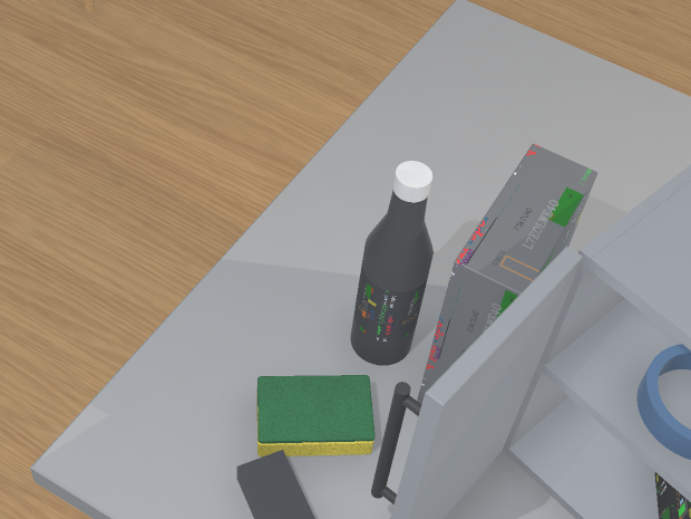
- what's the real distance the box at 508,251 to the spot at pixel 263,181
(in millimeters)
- ~1282 millimeters
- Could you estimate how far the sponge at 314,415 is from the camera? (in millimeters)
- The depth is 895 millimeters.
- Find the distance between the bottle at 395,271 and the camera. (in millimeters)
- That's 863 millimeters.
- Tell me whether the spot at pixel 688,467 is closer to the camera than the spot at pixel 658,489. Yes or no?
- Yes
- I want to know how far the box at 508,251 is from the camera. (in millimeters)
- It's roughly 795 millimeters from the lens.
